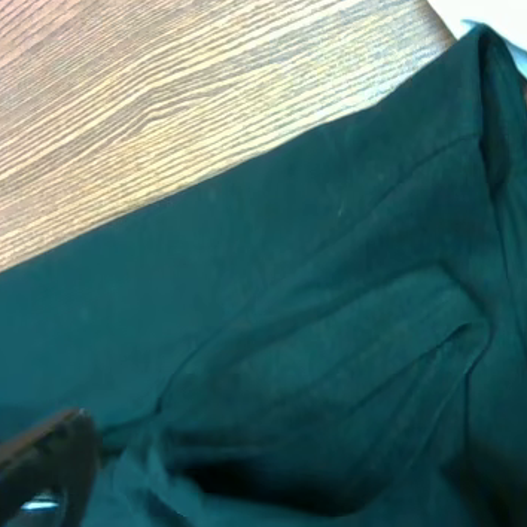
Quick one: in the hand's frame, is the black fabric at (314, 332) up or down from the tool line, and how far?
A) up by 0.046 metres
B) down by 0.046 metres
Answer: B
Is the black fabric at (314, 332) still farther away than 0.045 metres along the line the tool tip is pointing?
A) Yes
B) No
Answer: A
